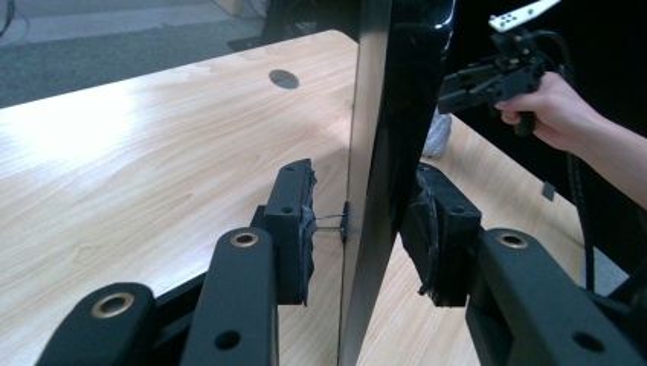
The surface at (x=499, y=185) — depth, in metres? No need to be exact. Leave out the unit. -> 0.54
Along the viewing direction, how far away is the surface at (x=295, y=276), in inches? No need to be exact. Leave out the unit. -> 3
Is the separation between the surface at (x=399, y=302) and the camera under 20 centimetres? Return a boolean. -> false
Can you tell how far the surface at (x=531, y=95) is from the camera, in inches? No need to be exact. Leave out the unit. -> 17
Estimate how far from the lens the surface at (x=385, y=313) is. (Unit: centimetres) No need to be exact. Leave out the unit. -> 33
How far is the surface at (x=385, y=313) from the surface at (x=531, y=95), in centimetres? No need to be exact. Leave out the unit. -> 33
